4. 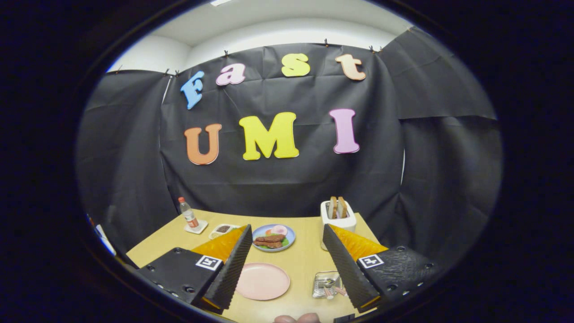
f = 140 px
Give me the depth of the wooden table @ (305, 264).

roughly 39.6 centimetres

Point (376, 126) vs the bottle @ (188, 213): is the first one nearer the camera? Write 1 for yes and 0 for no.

0

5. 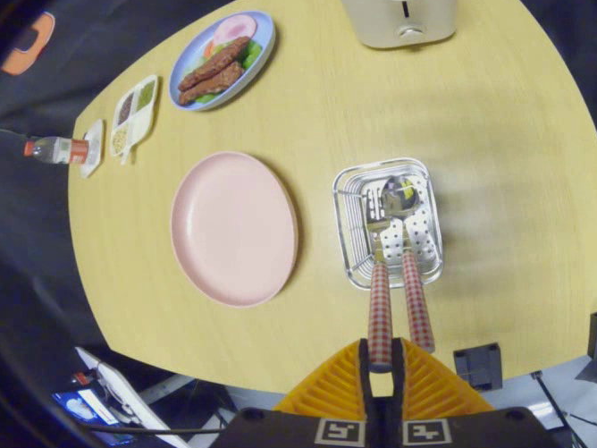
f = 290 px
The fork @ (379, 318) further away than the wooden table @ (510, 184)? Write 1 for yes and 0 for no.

0

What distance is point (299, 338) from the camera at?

roughly 34.8 centimetres

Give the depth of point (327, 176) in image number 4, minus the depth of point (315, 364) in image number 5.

51.2 centimetres

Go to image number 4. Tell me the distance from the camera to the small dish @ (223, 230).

roughly 58.8 centimetres

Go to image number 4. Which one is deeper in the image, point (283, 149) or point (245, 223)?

point (283, 149)

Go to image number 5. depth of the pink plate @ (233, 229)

roughly 38.3 centimetres

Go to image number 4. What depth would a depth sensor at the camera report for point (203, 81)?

roughly 78.2 centimetres

